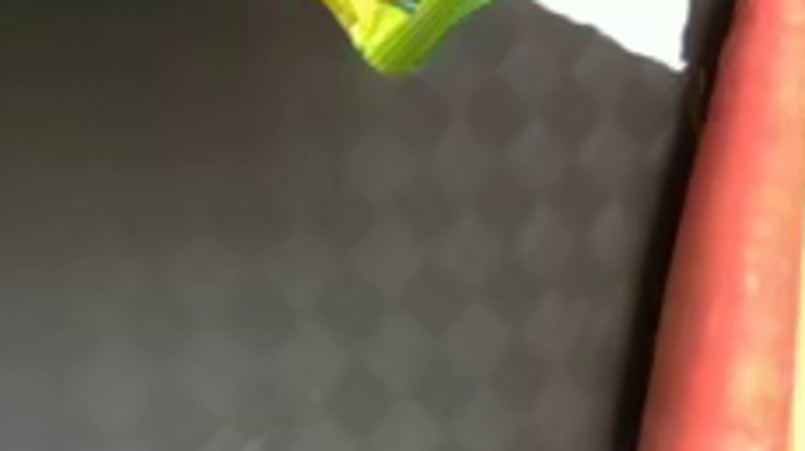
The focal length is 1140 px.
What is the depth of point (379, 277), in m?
0.216
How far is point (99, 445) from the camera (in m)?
0.191
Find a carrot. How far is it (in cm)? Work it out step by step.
Position in the image: (722, 379)
Endpoints: (675, 237), (803, 256)
Size in the image = √((803 − 675)² + (256 − 237)²) = 129 px
Real size ≈ 2.7 cm
Depth = focal length × real size / size in the image = 1140 × 2.7 / 129 = 23.9 cm
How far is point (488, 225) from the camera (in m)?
0.227
